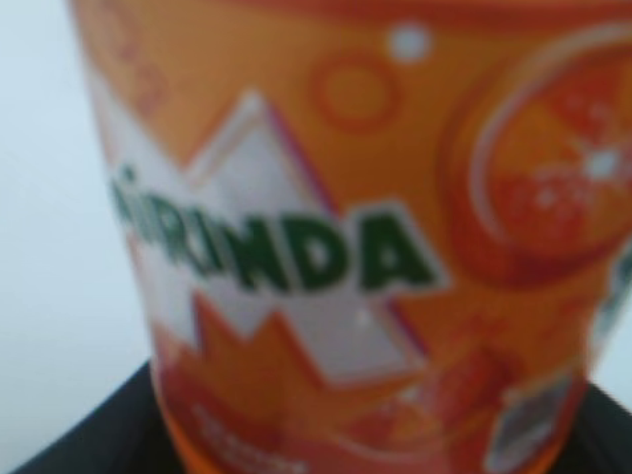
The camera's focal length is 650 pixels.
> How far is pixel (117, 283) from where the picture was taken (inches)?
9.5in.
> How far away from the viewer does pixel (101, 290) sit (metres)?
0.238m.
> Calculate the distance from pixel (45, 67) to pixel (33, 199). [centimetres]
9.9cm.
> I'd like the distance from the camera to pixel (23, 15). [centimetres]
36.4cm.
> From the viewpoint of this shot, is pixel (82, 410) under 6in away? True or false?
False.
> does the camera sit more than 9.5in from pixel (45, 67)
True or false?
True.
